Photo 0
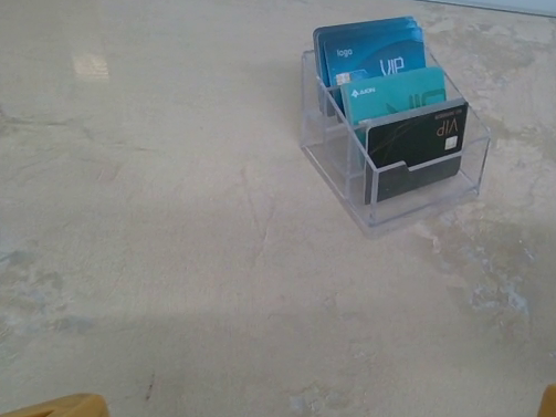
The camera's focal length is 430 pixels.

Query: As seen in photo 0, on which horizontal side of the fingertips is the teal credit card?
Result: right
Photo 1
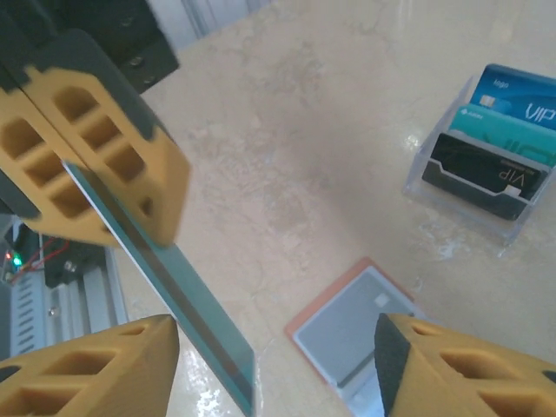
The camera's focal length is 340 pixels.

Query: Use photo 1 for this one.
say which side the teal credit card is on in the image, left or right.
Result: right
